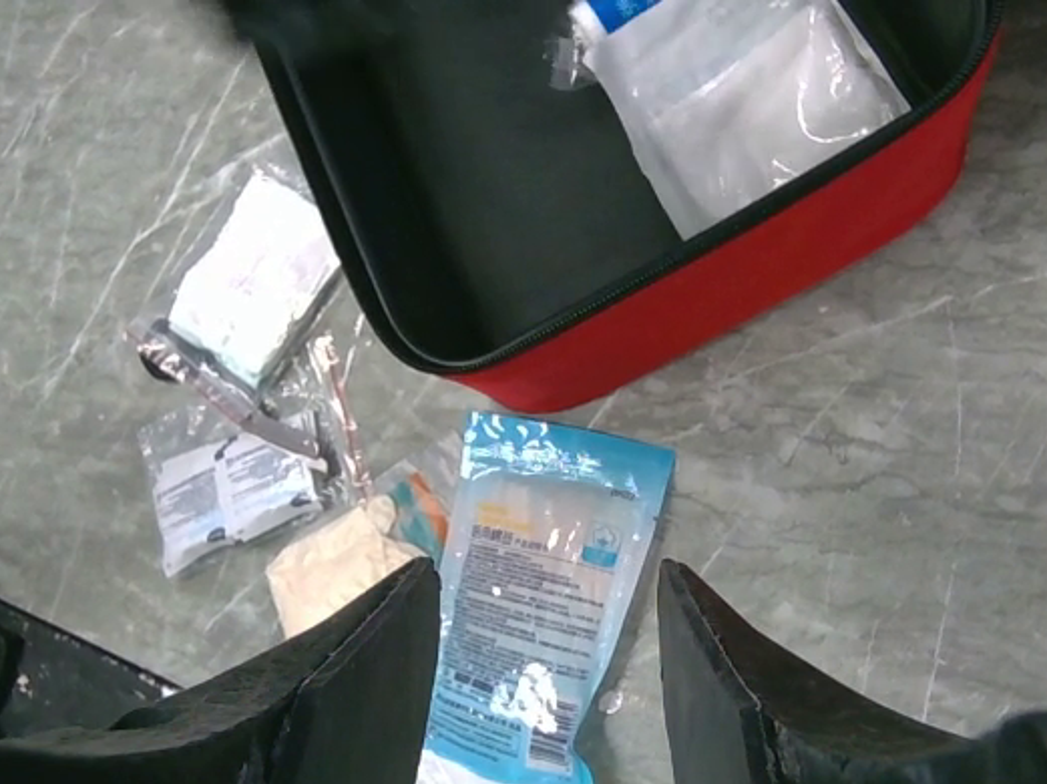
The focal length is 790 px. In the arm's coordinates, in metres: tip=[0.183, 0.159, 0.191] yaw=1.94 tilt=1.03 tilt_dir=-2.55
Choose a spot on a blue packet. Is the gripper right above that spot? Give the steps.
Blue packet: pixel (555, 511)
Spot straight below the gripper: (722, 573)
Gap right in the picture ≈ -0.067 m
Gap up in the picture ≈ 0.026 m
Picture right, in the arm's axes = (cos(yaw), sin(yaw)) = (cos(1.94), sin(1.94)) = (-0.361, 0.933)
Picture up, in the arm's axes = (-sin(yaw), cos(yaw)) = (-0.933, -0.361)
Move = gap right * picture right + gap up * picture up = -0.067 * (-0.361, 0.933) + 0.026 * (-0.933, -0.361) = (0.000, -0.072) m
Target = tip + move = (0.183, 0.159) + (0.000, -0.072) = (0.183, 0.087) m
Distance to move = sqrt(0.000^2 + (-0.072)^2) = 0.072 m
Lined up (within 0.02 m)? 0.072 >= 0.02, so no
